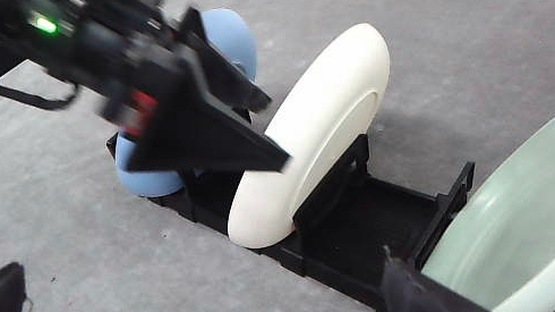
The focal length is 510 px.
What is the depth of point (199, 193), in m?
0.516
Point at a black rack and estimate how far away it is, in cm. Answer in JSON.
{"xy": [357, 218], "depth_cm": 46.1}
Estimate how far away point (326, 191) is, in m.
0.425
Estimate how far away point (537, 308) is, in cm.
24.5
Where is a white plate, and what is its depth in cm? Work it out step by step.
Position in the image: (329, 108)
Opposite edges: (232, 239), (382, 38)
Size in the image = sqrt((382 - 232)^2 + (239 - 38)^2) = 251 px
True size: about 18.3 cm
Depth = focal length * true size / size in the image = 510 * 18.3 / 251 = 37.2 cm
